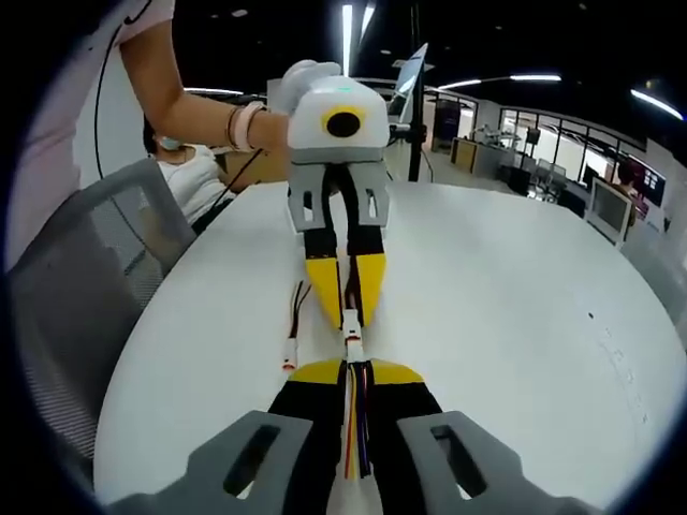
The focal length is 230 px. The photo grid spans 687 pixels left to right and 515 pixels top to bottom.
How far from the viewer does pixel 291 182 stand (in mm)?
165

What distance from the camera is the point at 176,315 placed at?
0.185 metres

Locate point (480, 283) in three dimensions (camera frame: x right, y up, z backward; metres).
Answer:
(0.154, -0.027, -0.240)

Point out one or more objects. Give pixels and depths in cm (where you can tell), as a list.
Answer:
- grey chair [75,279]
- white connector [352,347]: 13.0 cm
- spare cable [292,335]

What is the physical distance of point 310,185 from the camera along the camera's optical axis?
6.52 inches

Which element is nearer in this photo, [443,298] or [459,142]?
[443,298]

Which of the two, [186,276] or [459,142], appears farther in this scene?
[459,142]

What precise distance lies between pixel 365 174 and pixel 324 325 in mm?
132

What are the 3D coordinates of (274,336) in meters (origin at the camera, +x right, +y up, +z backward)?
(-0.067, -0.065, -0.181)

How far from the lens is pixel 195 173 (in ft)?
2.124

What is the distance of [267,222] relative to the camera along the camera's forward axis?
0.357m

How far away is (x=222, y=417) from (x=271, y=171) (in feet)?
6.244

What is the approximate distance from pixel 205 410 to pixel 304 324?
0.382 feet

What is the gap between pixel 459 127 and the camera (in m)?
4.494

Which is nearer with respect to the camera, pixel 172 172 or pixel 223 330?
pixel 223 330

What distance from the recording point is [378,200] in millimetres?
168

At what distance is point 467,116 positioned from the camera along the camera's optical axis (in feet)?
14.490

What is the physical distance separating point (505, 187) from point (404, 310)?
4552 millimetres
